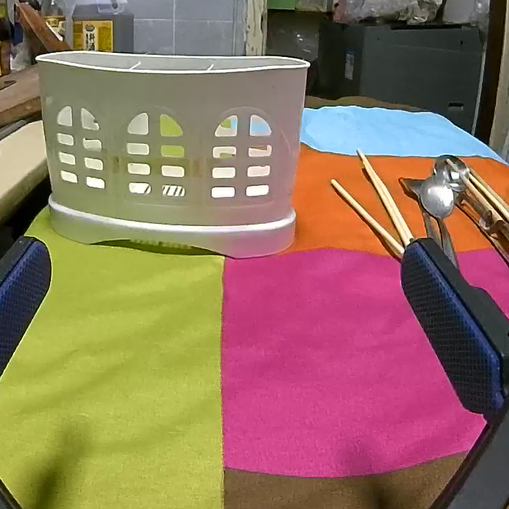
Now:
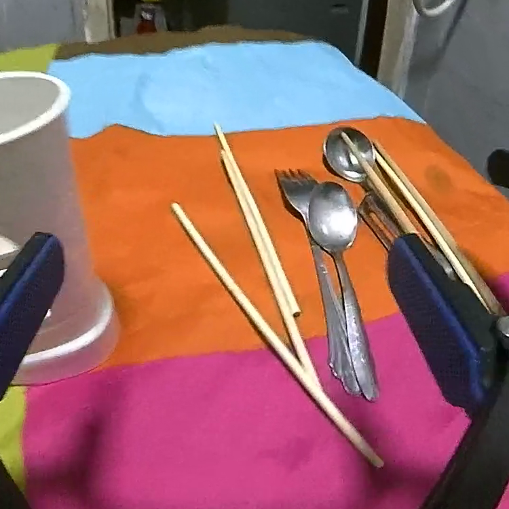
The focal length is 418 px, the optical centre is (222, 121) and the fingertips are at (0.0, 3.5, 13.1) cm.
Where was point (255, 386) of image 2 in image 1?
[384, 272]
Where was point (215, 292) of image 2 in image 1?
[358, 225]
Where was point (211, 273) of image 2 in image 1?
[357, 215]
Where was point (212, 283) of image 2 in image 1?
[357, 221]
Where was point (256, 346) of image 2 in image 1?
[383, 253]
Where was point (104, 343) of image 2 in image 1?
[286, 236]
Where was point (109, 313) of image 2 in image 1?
[293, 218]
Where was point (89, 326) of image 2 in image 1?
[282, 217]
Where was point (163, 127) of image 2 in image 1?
[321, 147]
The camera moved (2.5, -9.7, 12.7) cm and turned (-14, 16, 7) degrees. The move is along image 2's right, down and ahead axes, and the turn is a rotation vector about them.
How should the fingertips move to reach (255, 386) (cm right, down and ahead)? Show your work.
In image 1: (384, 272)
Lens distortion: too large to triangulate
Estimated depth ≈ 16.2 cm
Right of the camera ≈ 1.5 cm
Down from the camera ≈ 12.1 cm
Offset = (right, down, depth) - fingertips = (1.5, 12.1, 16.2) - (0.0, 3.5, 13.1) = (1.5, 8.6, 3.1) cm
Between the fingers? no
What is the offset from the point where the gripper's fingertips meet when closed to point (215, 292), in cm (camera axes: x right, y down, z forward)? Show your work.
In image 1: (358, 225)
Lens distortion: noticeable, but triangulation still works here
Without the rotation = (358, 225) rotated by (14, -16, -7) degrees = (239, 109)
Parallax in y = 109 - 292 = -183 px
Pixels from centre = 109 - 121 = -12 px
Depth = (focal length × move down - pixels from centre × move ahead) / parallax = (418 × (-9.7) - (-12) × 12.7) / (-183) = (-4054.6 - (-152.4)) / (-183) = -3902.2 / (-183) = 21.3 cm
Right of the camera ≈ -0.4 cm
Down from the camera ≈ 9.3 cm
Offset = (right, down, depth) - fingertips = (-0.4, 9.3, 21.3) - (0.0, 3.5, 13.1) = (-0.4, 5.8, 8.2) cm
Between the fingers? no
